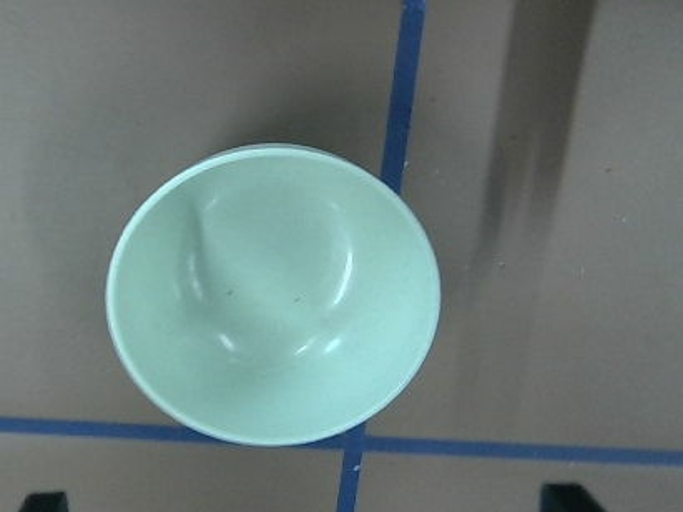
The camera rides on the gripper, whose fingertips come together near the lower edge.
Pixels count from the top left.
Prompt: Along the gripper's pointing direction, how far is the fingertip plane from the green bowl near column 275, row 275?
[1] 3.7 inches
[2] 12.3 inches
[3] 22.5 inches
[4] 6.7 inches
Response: [4] 6.7 inches

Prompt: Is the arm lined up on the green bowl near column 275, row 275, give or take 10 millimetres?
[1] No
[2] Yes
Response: [1] No

